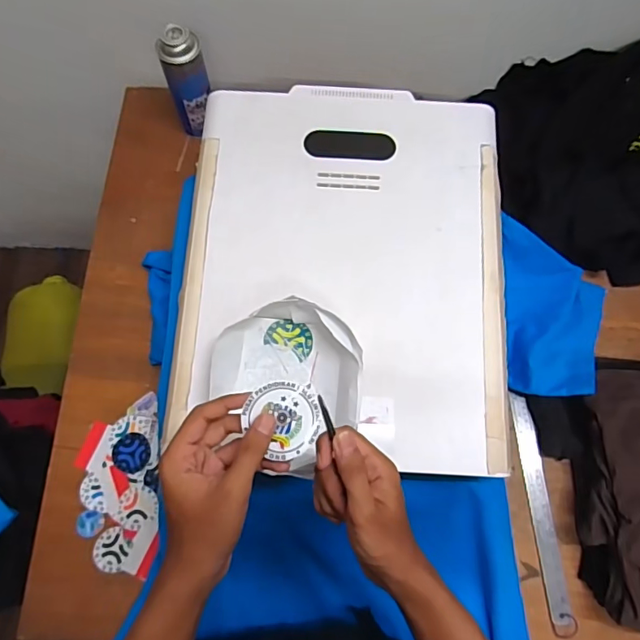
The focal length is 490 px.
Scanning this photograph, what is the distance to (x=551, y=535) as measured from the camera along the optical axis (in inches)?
26.29

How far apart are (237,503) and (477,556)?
0.412 m

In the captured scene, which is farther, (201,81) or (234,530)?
(201,81)

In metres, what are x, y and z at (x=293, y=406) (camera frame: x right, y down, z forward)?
(-0.022, 0.070, 0.392)

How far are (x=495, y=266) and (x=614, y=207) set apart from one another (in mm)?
248

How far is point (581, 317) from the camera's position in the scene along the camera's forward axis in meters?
0.757

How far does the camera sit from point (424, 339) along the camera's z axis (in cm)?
58.8

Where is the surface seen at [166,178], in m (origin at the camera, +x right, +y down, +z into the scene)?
(-0.267, -0.245, 0.851)

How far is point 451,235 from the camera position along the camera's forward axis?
0.626 metres

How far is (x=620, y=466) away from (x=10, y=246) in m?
1.839

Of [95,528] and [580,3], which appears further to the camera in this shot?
[580,3]

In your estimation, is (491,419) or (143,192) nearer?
(491,419)

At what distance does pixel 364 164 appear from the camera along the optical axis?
0.657 metres

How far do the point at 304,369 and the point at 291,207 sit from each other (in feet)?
0.704

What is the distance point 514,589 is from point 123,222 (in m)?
0.798

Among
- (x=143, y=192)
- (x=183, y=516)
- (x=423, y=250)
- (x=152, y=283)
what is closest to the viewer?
(x=183, y=516)

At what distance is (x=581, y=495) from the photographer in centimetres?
67.1

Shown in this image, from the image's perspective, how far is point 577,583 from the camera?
65.8 centimetres

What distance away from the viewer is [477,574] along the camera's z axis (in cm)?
62.7

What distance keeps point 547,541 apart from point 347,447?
45.7cm

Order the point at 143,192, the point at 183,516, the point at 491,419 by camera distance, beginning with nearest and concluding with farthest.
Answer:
the point at 183,516, the point at 491,419, the point at 143,192

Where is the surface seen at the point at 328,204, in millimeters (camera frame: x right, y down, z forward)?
(11, -151, 640)

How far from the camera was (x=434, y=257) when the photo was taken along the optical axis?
0.619 metres
